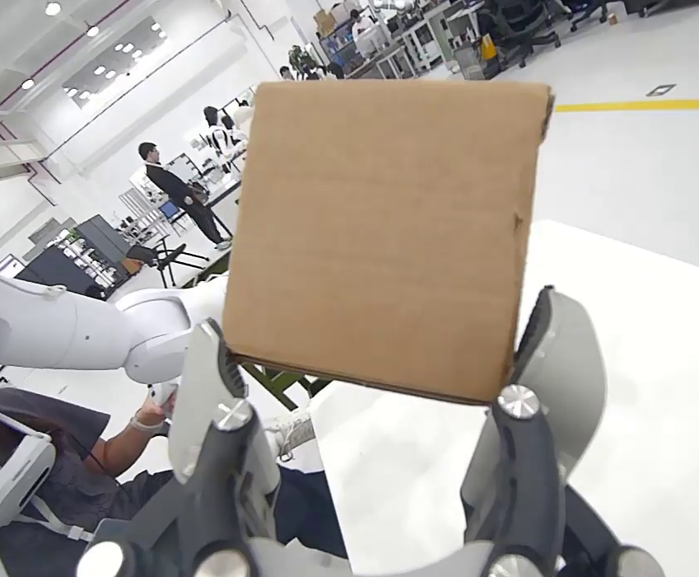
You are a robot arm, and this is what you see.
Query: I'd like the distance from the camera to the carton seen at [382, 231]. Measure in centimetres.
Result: 10.0 cm
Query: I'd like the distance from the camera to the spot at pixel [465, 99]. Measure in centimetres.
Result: 9.5 cm
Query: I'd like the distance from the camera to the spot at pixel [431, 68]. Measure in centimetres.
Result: 512.7 cm
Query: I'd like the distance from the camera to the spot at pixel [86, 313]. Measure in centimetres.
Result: 45.7 cm
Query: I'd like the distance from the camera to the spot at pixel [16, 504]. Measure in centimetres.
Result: 63.4 cm
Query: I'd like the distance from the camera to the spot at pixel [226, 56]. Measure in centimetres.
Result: 620.7 cm
